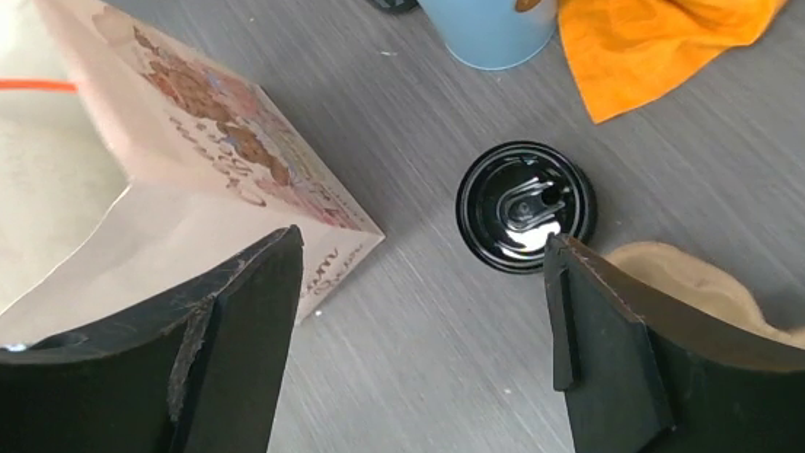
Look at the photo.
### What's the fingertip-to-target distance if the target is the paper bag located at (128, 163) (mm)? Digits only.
161

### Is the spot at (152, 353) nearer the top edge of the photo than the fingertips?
no

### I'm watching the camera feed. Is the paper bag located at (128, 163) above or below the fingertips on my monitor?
above

